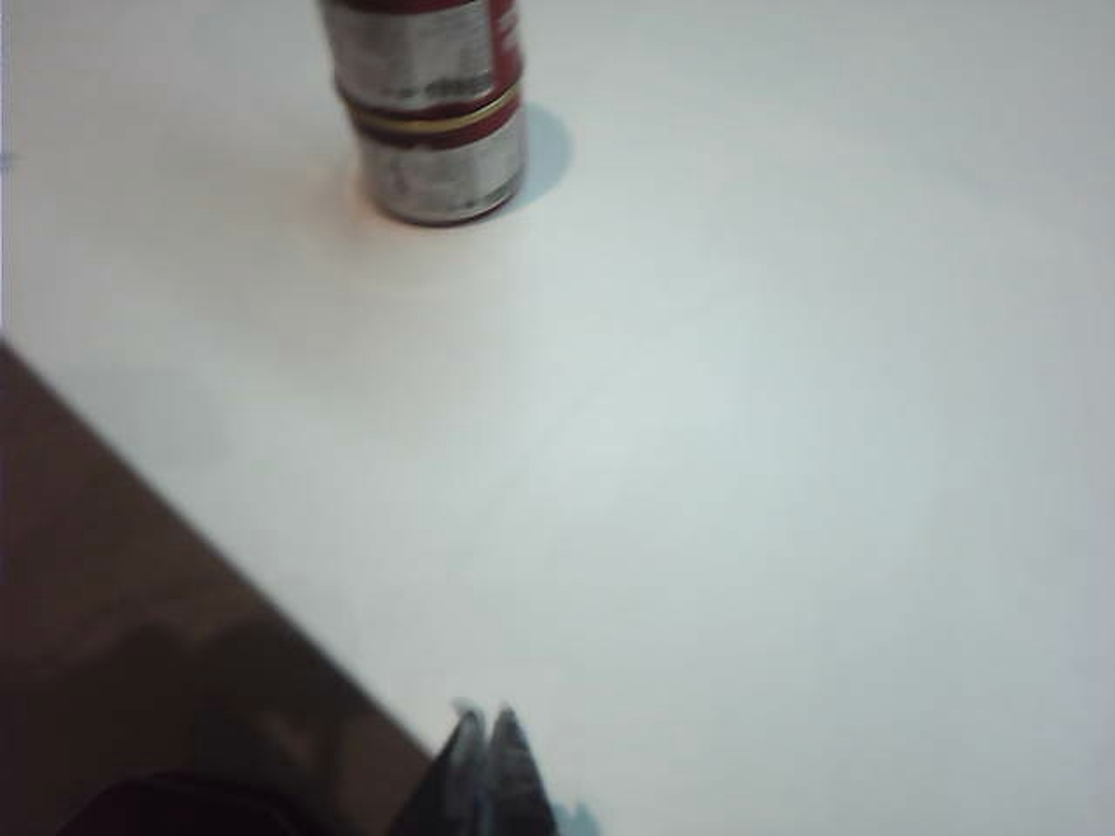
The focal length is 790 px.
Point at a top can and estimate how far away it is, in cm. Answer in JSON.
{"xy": [412, 60], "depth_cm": 19.5}
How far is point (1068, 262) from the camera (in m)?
0.229
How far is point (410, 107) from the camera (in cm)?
20.5
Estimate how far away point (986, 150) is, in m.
0.256
